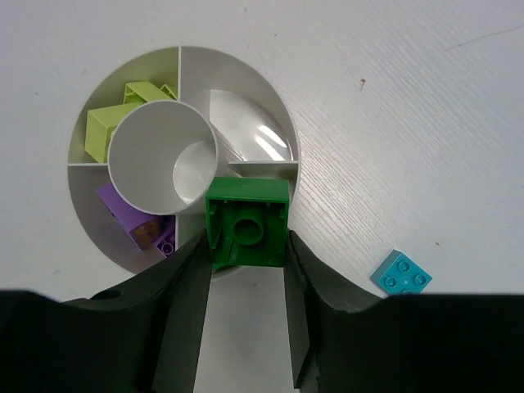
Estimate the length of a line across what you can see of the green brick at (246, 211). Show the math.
Physical span ≈ 3.8 cm
Edges: (245, 264), (248, 178)
Span in pixels = √((248 - 245)² + (264 - 178)²) = 86 px
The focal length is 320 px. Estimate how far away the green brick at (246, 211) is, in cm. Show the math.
Depth = focal length · physical span / span in pixels = 320 · 3.8 / 86 = 14.1 cm
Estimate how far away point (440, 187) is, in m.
0.270
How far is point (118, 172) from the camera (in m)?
0.177
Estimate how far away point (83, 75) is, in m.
0.304
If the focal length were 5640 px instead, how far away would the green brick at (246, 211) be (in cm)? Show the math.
Depth = focal length · physical span / span in pixels = 5640 · 3.8 / 86 = 249.2 cm
